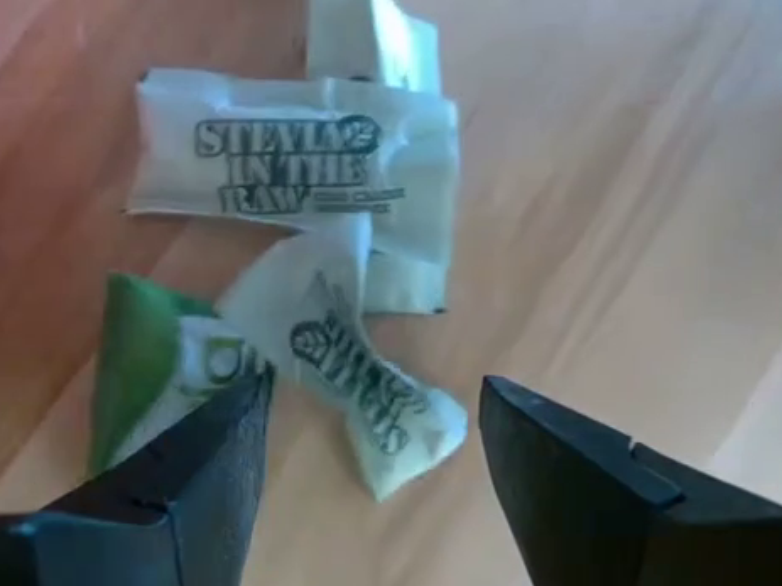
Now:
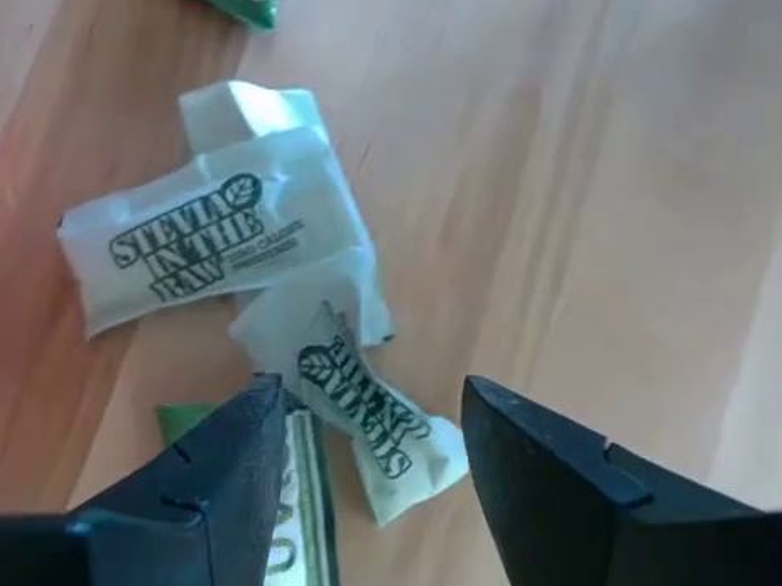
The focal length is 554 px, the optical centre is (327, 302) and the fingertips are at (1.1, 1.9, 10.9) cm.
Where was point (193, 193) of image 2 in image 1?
[308, 112]
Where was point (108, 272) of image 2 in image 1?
[183, 155]
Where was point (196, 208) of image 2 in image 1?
[307, 130]
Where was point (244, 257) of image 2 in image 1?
[331, 201]
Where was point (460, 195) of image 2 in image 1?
[545, 192]
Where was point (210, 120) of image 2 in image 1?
[338, 28]
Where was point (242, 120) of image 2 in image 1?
[373, 42]
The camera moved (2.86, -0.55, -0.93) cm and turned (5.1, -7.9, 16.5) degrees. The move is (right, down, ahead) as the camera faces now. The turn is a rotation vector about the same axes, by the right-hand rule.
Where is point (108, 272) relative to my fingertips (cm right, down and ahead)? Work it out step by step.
In image 1: (183, 155)
Lens distortion: small
With the camera's turn undone = (183, 155) rotated by (-5.1, 7.9, -16.5) degrees = (236, 243)
Disparity in x = 236 - 108 = 128 px
Pixels from centre = 236 - 327 = -91 px
Depth = (focal length * move right - pixels from centre * move ahead) / disparity = (554 * 2.86 - (-91) * (-0.93)) / 128 = (1584.44 - 84.63) / 128 = 1499.81 / 128 = 11.7 cm
Right of the camera = (x - centre x) * depth / focal length = (108 - 327) * 11.7 / 554 = -4.6 cm
Down from the camera = (y - centre y) * depth / focal length = (272 - 302) * 11.7 / 554 = -0.6 cm
From the fingertips = (right, down, depth) - fingertips = (-4.6, -0.6, 11.7) - (1.1, 1.9, 10.9) = (-5.7, -2.5, 0.8) cm
If I closed now, would that point be between the fingertips? no
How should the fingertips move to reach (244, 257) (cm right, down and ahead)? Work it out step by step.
In image 1: (331, 201)
Lens distortion: small
With the camera's turn undone = (331, 201) rotated by (-5.1, 7.9, -16.5) degrees = (385, 242)
Disparity in x = 385 - 244 = 141 px
Pixels from centre = 385 - 327 = 58 px
Depth = (focal length * move right - pixels from centre * move ahead) / disparity = (554 * 2.86 - 58 * (-0.93)) / 141 = (1584.44 - (-53.94)) / 141 = 1638.38 / 141 = 11.6 cm
Right of the camera = (x - centre x) * depth / focal length = (244 - 327) * 11.6 / 554 = -1.7 cm
Down from the camera = (y - centre y) * depth / focal length = (257 - 302) * 11.6 / 554 = -0.9 cm
From the fingertips = (right, down, depth) - fingertips = (-1.7, -0.9, 11.6) - (1.1, 1.9, 10.9) = (-2.8, -2.8, 0.7) cm
If I closed now, would that point be between the fingertips? no
